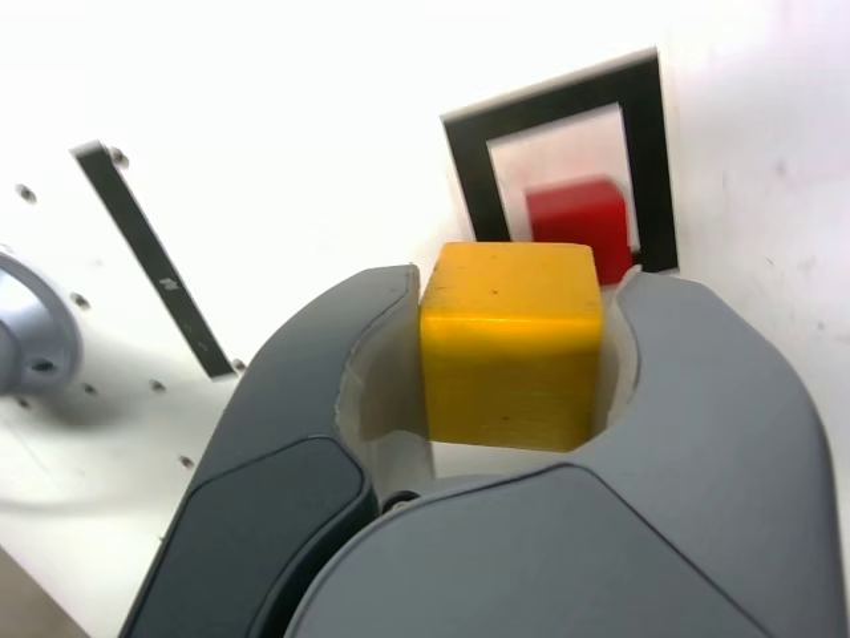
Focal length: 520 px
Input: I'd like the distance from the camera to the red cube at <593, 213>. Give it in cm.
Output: 22.2
